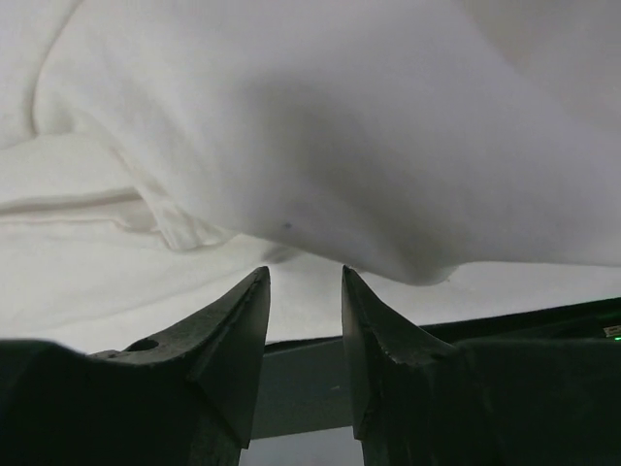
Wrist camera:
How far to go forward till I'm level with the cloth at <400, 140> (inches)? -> approx. 1.0 in
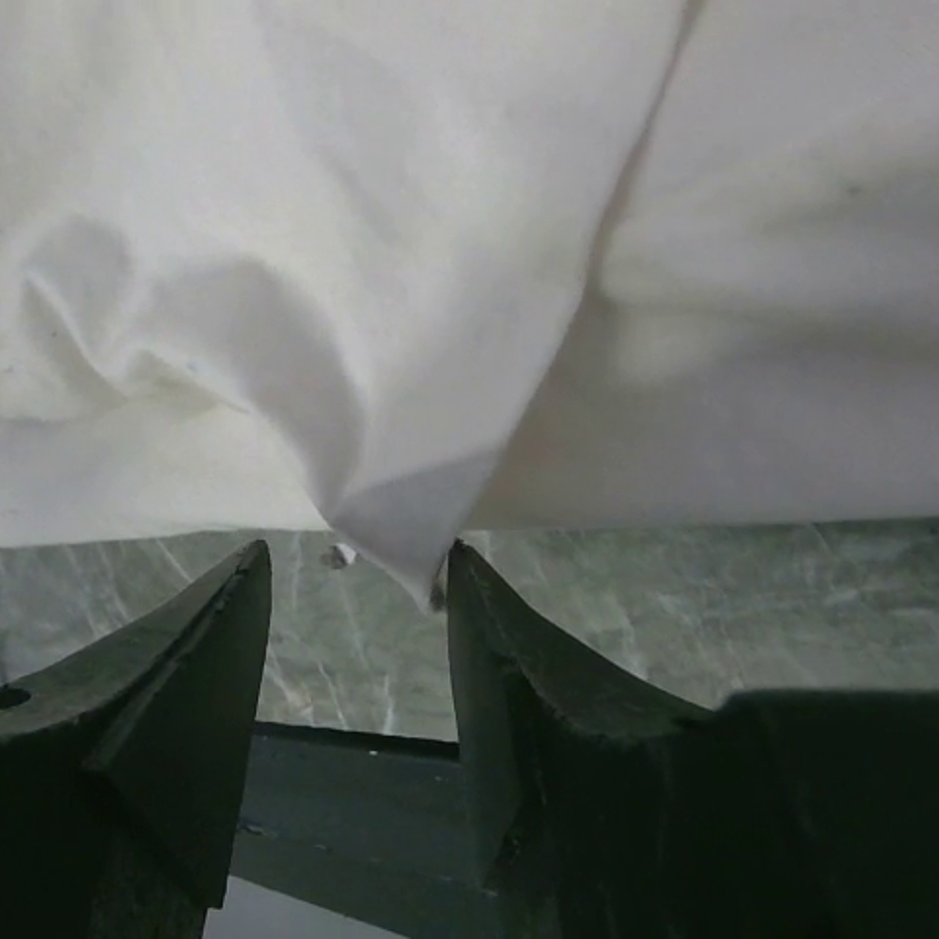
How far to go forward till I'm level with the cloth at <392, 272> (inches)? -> approx. 1.1 in
